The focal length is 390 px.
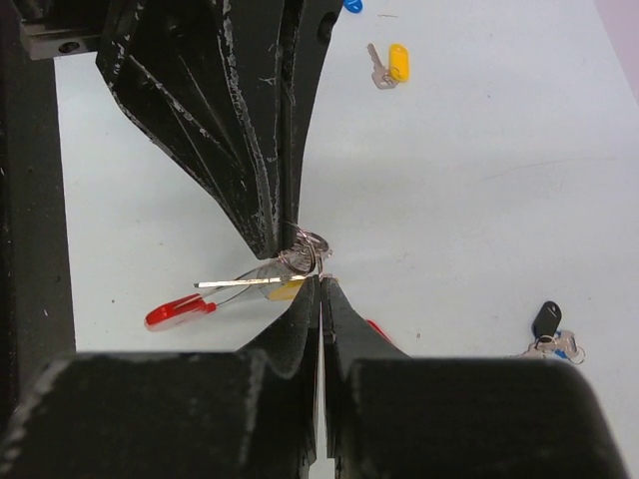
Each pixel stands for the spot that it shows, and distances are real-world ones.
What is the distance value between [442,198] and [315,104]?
15.1 centimetres

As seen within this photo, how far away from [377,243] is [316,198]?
0.067 m

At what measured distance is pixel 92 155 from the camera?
0.280 m

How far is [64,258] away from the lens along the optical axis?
26.1 centimetres

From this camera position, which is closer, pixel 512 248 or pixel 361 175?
pixel 361 175

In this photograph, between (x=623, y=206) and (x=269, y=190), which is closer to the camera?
(x=269, y=190)

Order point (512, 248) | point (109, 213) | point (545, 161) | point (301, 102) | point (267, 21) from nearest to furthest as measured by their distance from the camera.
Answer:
1. point (267, 21)
2. point (301, 102)
3. point (109, 213)
4. point (512, 248)
5. point (545, 161)

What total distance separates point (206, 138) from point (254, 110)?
0.029m

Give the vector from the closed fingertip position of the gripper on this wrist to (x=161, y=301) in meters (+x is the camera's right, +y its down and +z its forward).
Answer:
(-0.112, 0.025, 0.120)

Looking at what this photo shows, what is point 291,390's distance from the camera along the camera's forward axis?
0.046 m

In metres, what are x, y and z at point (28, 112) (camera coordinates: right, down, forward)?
(-0.214, -0.094, 0.279)

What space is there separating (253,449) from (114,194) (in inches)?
11.36

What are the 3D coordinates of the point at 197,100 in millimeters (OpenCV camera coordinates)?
(-40, -45, 122)

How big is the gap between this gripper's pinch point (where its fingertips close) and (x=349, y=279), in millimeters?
175

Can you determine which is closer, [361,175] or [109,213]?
[109,213]

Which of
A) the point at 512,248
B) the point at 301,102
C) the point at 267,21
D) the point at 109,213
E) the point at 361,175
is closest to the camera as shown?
the point at 267,21

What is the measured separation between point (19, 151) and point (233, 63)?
0.856ft

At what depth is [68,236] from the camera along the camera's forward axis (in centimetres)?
26.1

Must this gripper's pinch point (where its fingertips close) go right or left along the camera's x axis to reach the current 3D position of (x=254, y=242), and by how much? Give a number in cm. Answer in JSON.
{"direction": "left", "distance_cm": 2.5}

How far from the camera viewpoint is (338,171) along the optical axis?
347 mm

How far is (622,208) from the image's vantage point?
1.543ft

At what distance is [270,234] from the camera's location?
0.139 m

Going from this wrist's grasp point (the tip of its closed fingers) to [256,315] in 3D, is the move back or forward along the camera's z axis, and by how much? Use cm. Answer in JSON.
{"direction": "forward", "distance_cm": 13.9}

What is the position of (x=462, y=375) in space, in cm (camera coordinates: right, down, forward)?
(1.2, 1.1, 3.3)

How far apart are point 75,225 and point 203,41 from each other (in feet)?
0.692

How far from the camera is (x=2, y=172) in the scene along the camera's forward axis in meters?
0.264

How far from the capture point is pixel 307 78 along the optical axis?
0.116 metres
